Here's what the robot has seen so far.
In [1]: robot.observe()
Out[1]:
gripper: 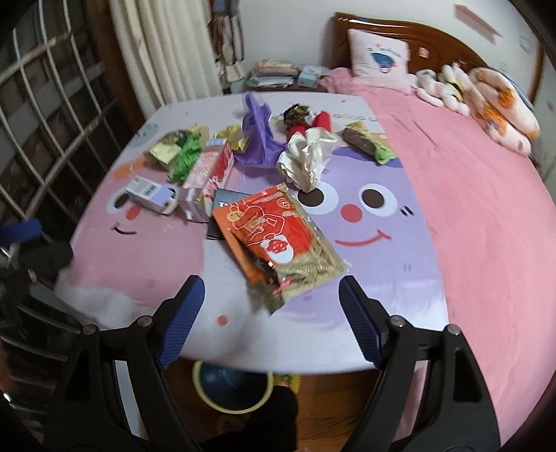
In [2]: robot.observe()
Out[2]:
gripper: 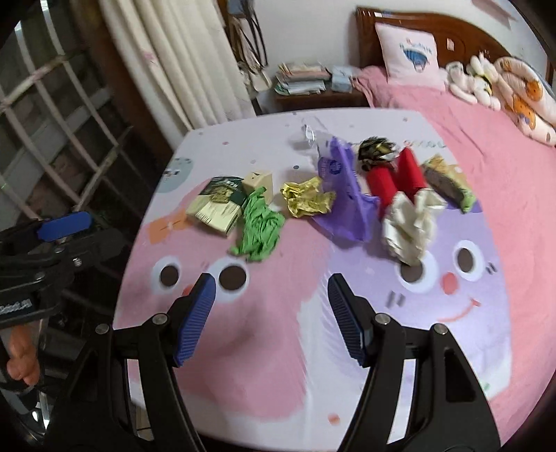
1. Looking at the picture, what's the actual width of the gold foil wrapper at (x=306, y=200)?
7.4cm
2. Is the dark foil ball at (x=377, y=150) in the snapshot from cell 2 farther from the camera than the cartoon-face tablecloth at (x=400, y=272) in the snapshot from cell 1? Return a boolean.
true
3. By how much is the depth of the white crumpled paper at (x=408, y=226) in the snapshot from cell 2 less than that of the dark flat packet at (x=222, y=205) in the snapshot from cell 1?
7.0cm
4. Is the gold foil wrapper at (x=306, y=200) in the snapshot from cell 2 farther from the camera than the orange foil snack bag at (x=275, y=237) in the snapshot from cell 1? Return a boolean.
true
